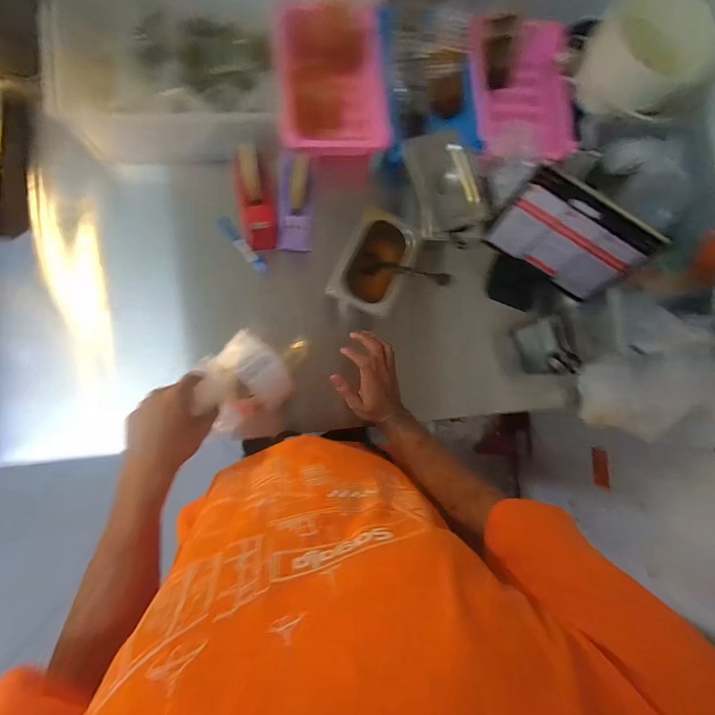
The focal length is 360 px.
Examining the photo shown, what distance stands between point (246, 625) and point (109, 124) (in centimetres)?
77.6

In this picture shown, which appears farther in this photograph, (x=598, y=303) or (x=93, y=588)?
(x=598, y=303)

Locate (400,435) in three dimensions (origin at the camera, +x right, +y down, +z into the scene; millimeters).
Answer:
(64, 116, 530)

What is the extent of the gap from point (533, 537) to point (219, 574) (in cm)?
28.2

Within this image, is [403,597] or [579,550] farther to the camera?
[579,550]

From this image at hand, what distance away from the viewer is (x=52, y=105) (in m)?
0.556

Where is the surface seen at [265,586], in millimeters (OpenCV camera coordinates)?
(-63, 157, 244)

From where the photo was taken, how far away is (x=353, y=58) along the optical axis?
69.3 centimetres

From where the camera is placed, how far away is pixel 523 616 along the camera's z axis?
20.5 cm

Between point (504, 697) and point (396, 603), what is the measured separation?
0.215ft

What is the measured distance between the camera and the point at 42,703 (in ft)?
0.867

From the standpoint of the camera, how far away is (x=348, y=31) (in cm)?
66.8

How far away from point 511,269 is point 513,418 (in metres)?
0.812

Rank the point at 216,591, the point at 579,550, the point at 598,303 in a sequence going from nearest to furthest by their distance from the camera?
the point at 216,591, the point at 579,550, the point at 598,303

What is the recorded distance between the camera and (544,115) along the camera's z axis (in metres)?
0.764

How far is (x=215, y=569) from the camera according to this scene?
263 millimetres

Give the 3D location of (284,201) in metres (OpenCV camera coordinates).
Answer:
(-0.133, -0.284, 0.650)

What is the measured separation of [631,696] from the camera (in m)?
0.171

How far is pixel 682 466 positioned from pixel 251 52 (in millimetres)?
1311

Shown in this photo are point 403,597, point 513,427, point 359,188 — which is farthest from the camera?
point 513,427

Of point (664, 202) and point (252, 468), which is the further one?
point (664, 202)

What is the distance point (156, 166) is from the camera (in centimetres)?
69.9

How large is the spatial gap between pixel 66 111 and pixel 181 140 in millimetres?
174
